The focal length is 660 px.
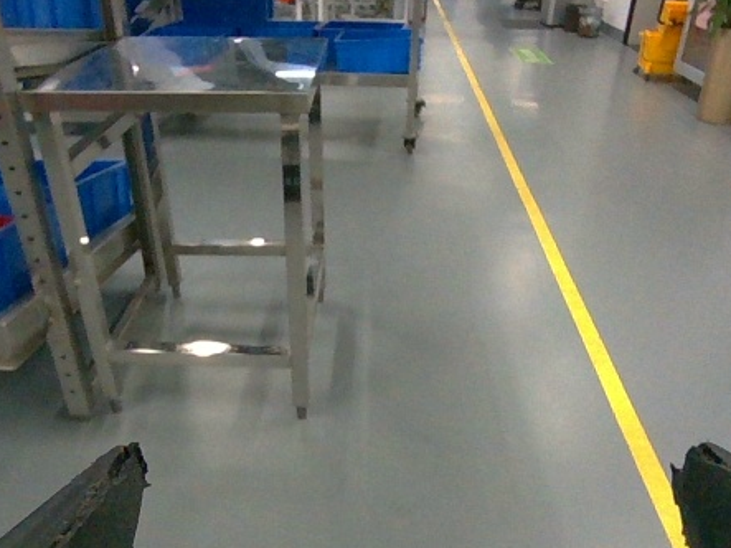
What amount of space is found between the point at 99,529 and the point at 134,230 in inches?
80.18

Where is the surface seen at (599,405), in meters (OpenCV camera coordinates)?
(0.588, 0.332, 1.670)

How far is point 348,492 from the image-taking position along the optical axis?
1383mm

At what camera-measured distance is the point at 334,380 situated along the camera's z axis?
1.738 meters

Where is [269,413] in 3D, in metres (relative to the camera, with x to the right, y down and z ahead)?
(-0.238, 0.345, 1.611)

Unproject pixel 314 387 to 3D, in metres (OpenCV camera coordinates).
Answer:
(-0.135, 0.295, 1.706)

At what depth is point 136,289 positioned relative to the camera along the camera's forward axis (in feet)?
7.072

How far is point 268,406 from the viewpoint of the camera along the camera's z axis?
163.2cm

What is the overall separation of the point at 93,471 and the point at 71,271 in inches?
57.44

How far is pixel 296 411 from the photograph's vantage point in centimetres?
161.9

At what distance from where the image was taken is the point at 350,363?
1803 mm

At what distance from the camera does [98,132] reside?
148.9cm

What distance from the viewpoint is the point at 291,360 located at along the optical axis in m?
1.499

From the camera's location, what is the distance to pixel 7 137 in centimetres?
121.9
